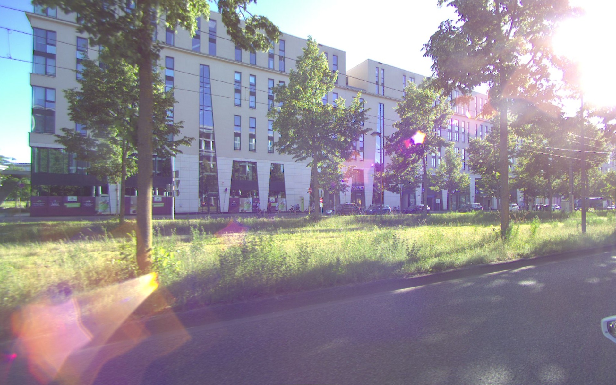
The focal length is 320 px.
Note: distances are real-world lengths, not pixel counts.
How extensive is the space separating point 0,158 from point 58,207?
23.5 m

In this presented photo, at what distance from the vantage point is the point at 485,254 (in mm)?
7190

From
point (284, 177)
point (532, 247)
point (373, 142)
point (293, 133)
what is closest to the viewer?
point (532, 247)

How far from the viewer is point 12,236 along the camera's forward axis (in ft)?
34.2

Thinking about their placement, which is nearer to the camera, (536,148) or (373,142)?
(536,148)

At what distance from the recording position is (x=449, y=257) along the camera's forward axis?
21.4 ft

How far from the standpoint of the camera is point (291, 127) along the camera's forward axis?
842 inches

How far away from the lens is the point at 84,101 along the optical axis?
13.3 m

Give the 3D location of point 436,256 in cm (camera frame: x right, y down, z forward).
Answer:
(252, 119, 629)

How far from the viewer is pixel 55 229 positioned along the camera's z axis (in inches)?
454

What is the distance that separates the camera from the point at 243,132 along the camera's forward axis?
42894mm

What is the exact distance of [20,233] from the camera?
10.9 m

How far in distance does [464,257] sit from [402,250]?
1274 millimetres

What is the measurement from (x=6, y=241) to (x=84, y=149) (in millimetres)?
5595

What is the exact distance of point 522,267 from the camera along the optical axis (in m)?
6.90

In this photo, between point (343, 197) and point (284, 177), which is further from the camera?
point (343, 197)

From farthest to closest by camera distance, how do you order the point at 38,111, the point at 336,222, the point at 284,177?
the point at 284,177 > the point at 38,111 > the point at 336,222

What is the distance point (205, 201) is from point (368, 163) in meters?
27.4

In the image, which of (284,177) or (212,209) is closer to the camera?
(212,209)

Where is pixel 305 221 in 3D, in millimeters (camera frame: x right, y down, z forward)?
(-242, 1386, 17017)

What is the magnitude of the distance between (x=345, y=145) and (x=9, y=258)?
16476 mm

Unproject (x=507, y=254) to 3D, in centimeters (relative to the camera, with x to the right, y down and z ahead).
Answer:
(468, 137, 750)

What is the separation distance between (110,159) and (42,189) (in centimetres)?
1469
